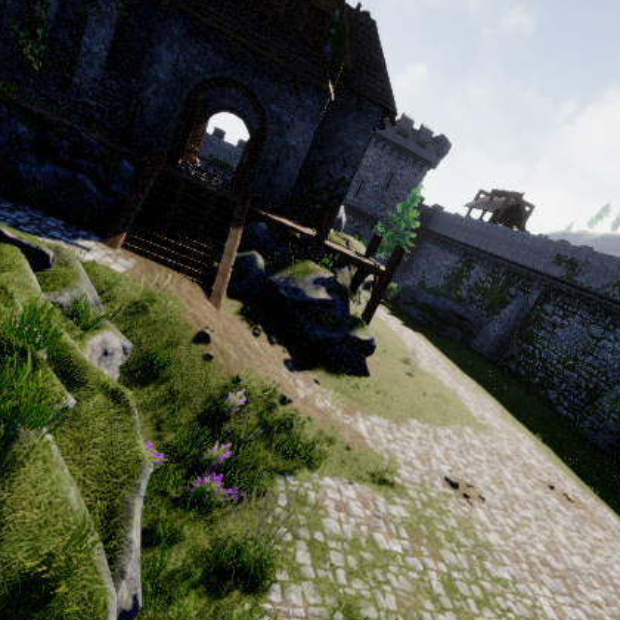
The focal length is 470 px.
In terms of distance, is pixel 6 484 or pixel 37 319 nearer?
pixel 6 484

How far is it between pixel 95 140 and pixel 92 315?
792 cm

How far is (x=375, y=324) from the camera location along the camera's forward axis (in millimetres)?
28914

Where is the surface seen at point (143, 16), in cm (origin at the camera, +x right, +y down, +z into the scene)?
(-648, -1127, 1962)

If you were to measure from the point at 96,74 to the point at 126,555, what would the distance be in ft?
65.5

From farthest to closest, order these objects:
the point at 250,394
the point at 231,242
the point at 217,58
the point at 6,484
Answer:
the point at 217,58, the point at 231,242, the point at 250,394, the point at 6,484

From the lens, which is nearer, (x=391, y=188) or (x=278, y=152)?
(x=278, y=152)

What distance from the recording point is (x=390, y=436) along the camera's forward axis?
45.9ft

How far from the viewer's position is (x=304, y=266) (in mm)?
15946

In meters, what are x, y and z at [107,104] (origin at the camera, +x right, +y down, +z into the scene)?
(-8.23, -8.22, 20.05)

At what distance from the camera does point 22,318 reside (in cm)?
511

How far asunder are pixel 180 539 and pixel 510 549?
26.4ft

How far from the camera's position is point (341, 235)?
2281 cm

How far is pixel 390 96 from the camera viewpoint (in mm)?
21688

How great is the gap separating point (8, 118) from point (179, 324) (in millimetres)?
8109

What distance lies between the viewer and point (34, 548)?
4.05 meters

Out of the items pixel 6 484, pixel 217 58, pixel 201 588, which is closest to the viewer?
pixel 6 484

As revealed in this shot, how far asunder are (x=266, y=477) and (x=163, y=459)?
2.24m

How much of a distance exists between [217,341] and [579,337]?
1131 inches

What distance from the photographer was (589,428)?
26.0m

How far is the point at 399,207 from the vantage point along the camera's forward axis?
159 ft

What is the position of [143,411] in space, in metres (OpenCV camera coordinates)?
(-3.24, 1.99, 9.03)

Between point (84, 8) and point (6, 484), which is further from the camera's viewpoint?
point (84, 8)
